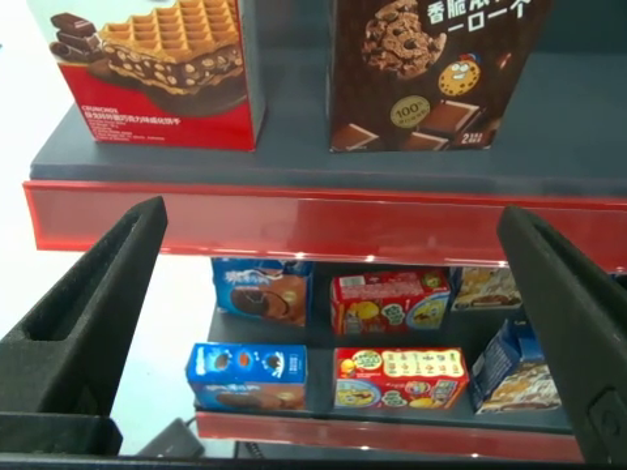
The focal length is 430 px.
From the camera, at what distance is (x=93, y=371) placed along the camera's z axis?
0.081 metres

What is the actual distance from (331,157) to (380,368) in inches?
12.51

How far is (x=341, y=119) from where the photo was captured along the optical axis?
215 mm

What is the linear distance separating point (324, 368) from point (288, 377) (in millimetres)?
99

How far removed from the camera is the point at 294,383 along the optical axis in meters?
0.465

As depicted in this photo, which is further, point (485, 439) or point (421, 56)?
point (485, 439)

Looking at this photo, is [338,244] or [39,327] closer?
[39,327]

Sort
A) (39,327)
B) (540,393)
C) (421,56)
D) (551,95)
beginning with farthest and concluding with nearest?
1. (540,393)
2. (551,95)
3. (421,56)
4. (39,327)

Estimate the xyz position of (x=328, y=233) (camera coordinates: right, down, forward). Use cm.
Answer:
(0.8, -0.1, 22.8)

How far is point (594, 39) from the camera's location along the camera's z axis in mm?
317

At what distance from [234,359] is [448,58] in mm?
390

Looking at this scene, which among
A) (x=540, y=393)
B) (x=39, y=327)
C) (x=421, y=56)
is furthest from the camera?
(x=540, y=393)

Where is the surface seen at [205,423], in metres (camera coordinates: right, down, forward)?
(-0.133, 0.233, 0.518)

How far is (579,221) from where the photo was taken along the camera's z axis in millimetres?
222

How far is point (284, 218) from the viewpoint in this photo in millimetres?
224

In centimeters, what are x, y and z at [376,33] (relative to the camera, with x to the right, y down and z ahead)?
(2.6, -8.4, 17.9)

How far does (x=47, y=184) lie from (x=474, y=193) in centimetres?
22.5

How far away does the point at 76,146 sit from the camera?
0.233m

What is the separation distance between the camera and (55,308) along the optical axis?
0.274 feet

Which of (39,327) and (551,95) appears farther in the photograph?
(551,95)

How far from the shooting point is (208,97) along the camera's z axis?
209 mm

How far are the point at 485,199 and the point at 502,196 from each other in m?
0.012

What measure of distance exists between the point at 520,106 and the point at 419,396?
352mm
